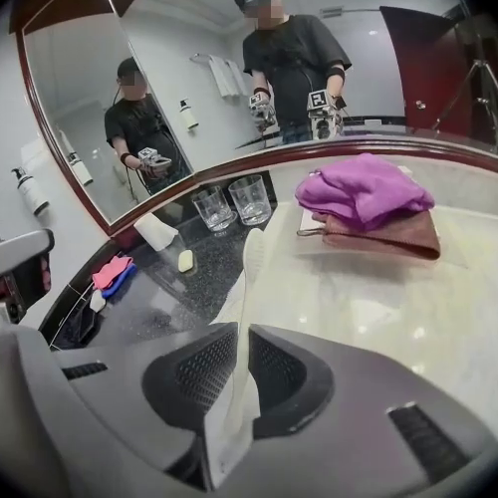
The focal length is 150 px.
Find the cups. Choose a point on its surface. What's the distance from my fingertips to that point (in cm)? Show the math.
Where the fingertips would meet: pixel (235, 316), depth ≈ 10.7 cm
Cups: pixel (213, 207), depth ≈ 34.1 cm
Forward = object depth − fingertip depth = 34.1 − 10.7 = 23.4 cm
Right of the fingertips ≈ -6.6 cm
Down from the fingertips ≈ -14.3 cm
Distance = √(forward² + right² + down²) = √(23.4² + (-6.6)² + (-14.3)²) = 28.2 cm
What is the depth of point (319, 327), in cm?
14.8
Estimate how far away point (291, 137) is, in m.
0.737
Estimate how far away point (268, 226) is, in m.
0.318
